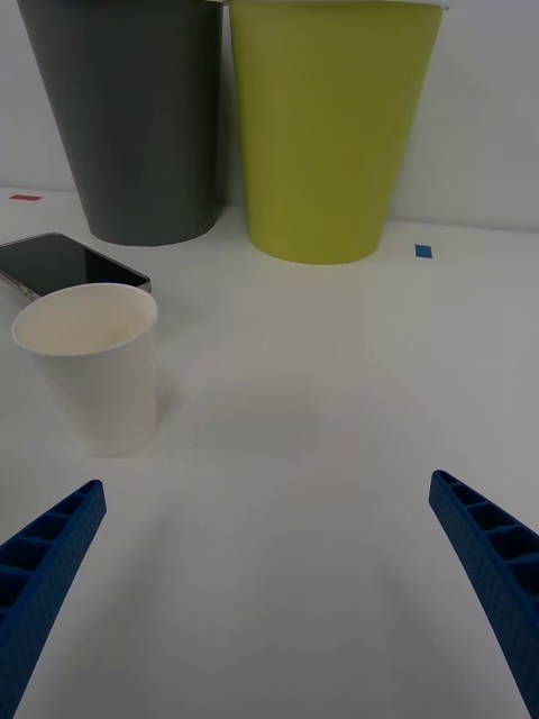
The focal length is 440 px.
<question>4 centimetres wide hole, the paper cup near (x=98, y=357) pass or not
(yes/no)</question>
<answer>no</answer>
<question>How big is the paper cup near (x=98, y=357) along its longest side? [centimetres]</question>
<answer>9.6 centimetres</answer>
